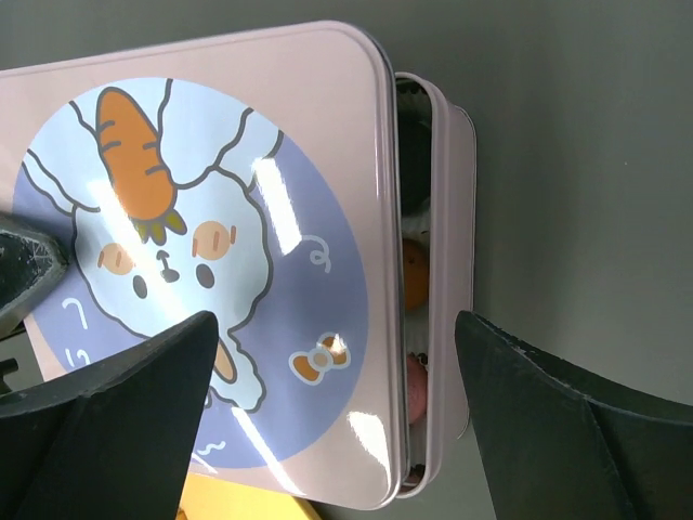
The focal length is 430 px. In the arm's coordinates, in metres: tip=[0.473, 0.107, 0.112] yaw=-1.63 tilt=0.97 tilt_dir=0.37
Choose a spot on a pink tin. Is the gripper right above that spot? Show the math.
Pink tin: at (460, 217)
Going straight down, the gripper lands at: (335, 321)
Gap right in the image ≈ 0.029 m
Gap up in the image ≈ 0.039 m
Image right, in the arm's axes = (cos(yaw), sin(yaw)) = (cos(-1.63), sin(-1.63)) = (-0.059, -0.998)
Image up, in the arm's axes = (-sin(yaw), cos(yaw)) = (0.998, -0.059)
Move = gap right · image right + gap up · image up = 0.029 · (-0.059, -0.998) + 0.039 · (0.998, -0.059) = (0.037, -0.031) m
New position = tip + move = (0.473, 0.107) + (0.037, -0.031) = (0.510, 0.076) m
Length of the move = √(0.037² + (-0.031)²) = 0.048 m
Lined up (within 0.02 m)? 0.048 ≥ 0.02, so no
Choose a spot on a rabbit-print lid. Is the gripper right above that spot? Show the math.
Rabbit-print lid: at (218, 272)
Going straight down, the gripper lands at: (335, 321)
Gap right in the image ≈ -0.038 m
Gap up in the image ≈ 0.017 m
Image right, in the arm's axes = (cos(yaw), sin(yaw)) = (cos(-1.63), sin(-1.63)) = (-0.059, -0.998)
Image up, in the arm's axes = (-sin(yaw), cos(yaw)) = (0.998, -0.059)
Move = gap right · image right + gap up · image up = -0.038 · (-0.059, -0.998) + 0.017 · (0.998, -0.059) = (0.019, 0.037) m
New position = tip + move = (0.473, 0.107) + (0.019, 0.037) = (0.492, 0.144) m
Length of the move = √(0.019² + 0.037²) = 0.042 m
Lined up (within 0.02 m)? 0.042 ≥ 0.02, so no
